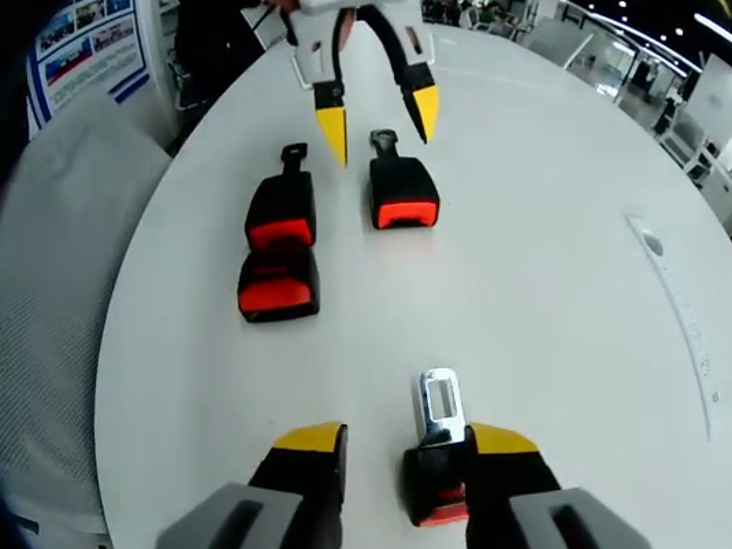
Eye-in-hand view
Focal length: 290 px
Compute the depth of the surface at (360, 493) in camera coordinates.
12.5 cm
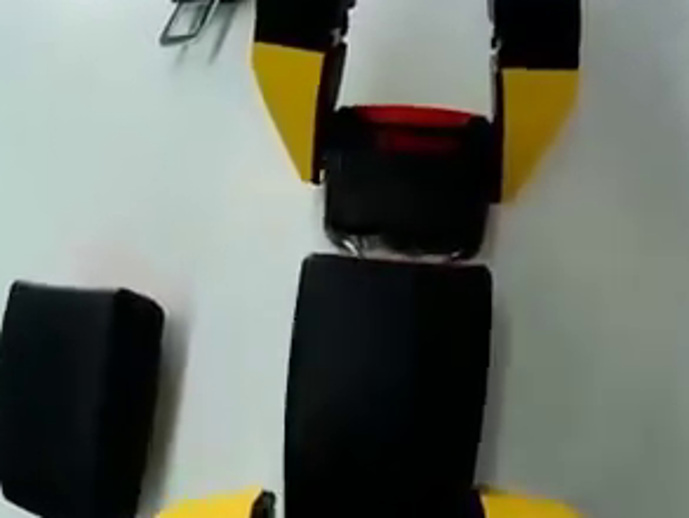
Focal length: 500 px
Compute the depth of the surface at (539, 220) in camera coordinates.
15.5 cm
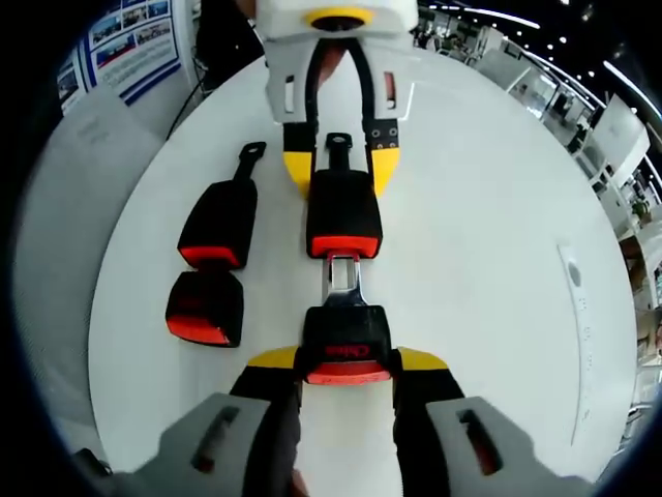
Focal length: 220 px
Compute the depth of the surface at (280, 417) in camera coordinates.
5.6 cm
